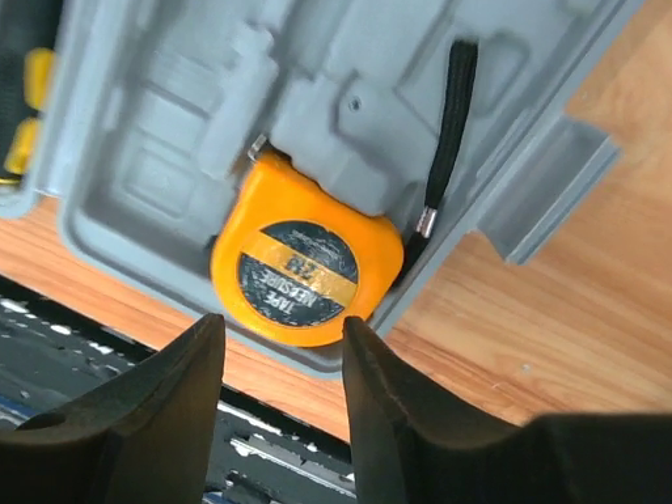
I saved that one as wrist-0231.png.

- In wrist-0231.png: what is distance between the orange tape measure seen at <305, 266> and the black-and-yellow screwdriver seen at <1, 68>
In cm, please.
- 10.9 centimetres.
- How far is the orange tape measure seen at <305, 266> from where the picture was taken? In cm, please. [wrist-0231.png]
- 16.8 centimetres.
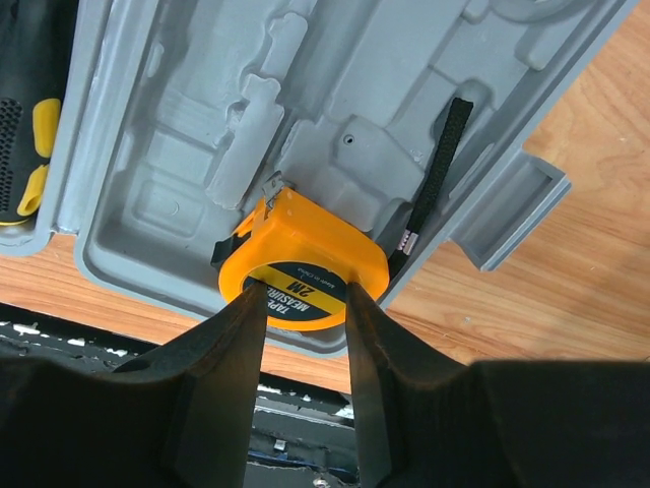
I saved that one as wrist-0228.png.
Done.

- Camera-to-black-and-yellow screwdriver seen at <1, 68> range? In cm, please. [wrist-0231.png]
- 14.4 centimetres.
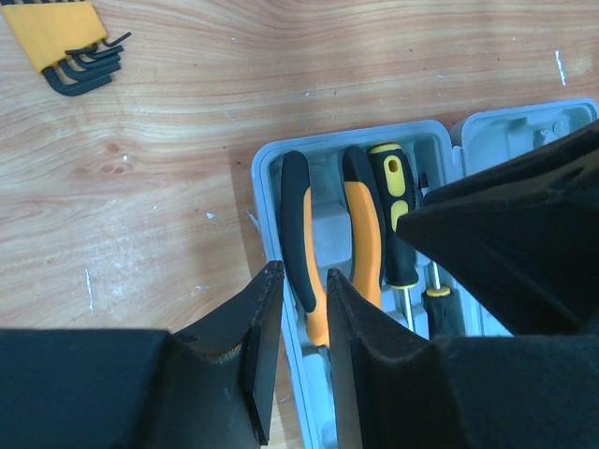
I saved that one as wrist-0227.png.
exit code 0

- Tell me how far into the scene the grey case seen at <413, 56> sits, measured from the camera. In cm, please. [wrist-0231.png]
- 14.7 centimetres.
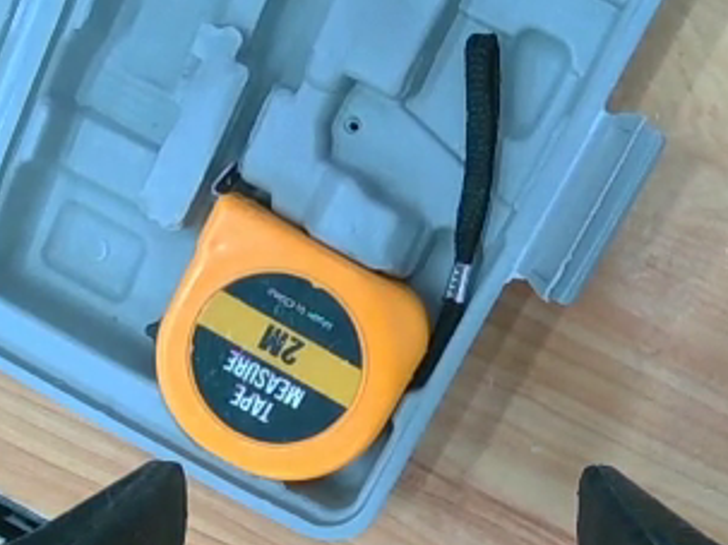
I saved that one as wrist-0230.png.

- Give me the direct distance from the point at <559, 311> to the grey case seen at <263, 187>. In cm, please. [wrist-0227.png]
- 13.1 centimetres.
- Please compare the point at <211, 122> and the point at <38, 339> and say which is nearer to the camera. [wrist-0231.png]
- The point at <211, 122>.
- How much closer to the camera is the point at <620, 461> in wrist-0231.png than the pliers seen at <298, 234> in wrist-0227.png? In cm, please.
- 14.9 centimetres.
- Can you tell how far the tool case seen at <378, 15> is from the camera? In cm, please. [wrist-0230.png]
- 21.6 centimetres.
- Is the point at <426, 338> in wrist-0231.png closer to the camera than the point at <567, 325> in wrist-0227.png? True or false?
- False.
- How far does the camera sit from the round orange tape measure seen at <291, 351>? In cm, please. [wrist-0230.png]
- 21.8 centimetres.
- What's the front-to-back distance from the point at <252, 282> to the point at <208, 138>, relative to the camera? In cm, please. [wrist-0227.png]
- 7.5 centimetres.
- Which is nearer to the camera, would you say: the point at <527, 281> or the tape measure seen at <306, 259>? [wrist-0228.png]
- The tape measure seen at <306, 259>.
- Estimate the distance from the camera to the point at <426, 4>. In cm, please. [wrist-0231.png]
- 14.1 centimetres.
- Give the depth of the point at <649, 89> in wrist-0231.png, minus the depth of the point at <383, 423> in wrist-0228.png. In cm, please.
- 10.3 centimetres.
